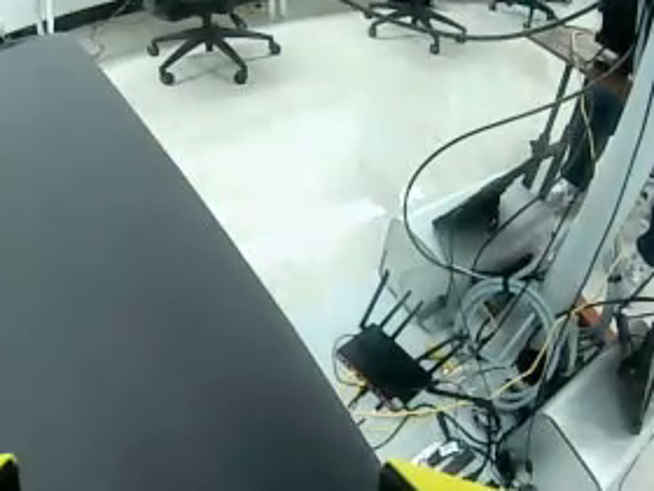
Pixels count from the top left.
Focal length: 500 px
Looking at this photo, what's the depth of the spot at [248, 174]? 1.736 m
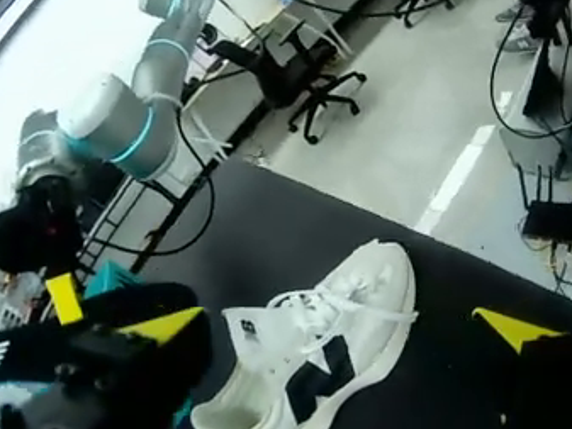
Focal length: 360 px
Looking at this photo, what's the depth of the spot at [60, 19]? 2.278 m
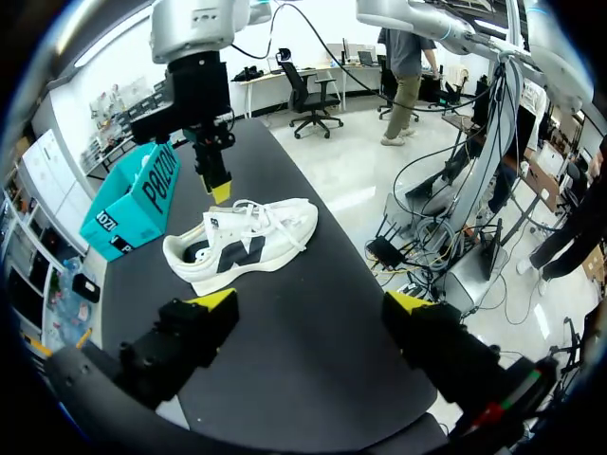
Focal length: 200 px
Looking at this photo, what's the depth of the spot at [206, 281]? 0.316 m
